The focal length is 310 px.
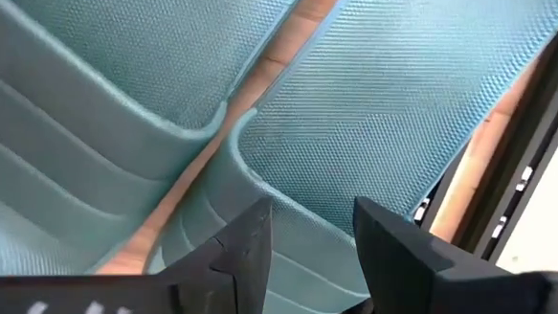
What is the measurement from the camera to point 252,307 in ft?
0.239

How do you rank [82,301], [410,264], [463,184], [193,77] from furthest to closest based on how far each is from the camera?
[463,184]
[193,77]
[410,264]
[82,301]

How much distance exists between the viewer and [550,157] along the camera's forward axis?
17.4 centimetres

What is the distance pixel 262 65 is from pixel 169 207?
9.5cm

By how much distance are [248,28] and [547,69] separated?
0.541 ft

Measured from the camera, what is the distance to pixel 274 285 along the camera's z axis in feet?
0.452

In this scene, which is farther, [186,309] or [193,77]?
[193,77]

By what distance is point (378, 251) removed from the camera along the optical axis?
0.082 meters

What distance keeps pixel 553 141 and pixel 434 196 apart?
76 millimetres

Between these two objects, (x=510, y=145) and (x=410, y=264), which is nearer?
(x=410, y=264)

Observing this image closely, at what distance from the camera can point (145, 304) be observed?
36 millimetres

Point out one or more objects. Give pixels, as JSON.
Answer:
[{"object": "green slide", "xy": [396, 109]}]

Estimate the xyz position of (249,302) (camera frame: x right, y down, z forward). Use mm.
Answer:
(-7, 32, 69)

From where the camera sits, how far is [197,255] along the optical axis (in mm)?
65

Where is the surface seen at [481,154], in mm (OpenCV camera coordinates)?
(122, -1, 182)

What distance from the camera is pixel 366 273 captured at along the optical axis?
0.093 meters

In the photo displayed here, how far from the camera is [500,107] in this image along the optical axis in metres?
0.173

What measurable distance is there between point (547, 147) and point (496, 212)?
0.046 metres
